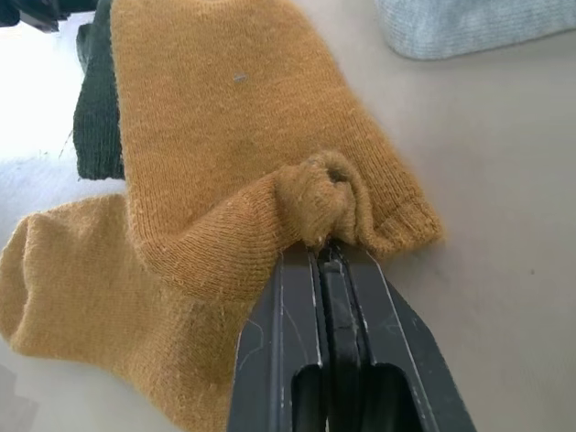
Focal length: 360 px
What depth would a depth sensor at the camera report for the sock at <221, 179>?

11 centimeters

Tell me the distance from the viewpoint to pixel <541, 243>.

9 centimeters

From the camera's point of view, which is nearer: pixel <565, 120> or pixel <114, 363>?

Pixel <565, 120>

Quick check: how far is pixel <114, 363> from the sock at <221, 179>?

8 centimeters

Can you tell me which is farther away, pixel <233, 274> or pixel <355, 22>?

Pixel <355, 22>

What's the range from the camera to pixel <491, 66>?

11 centimeters

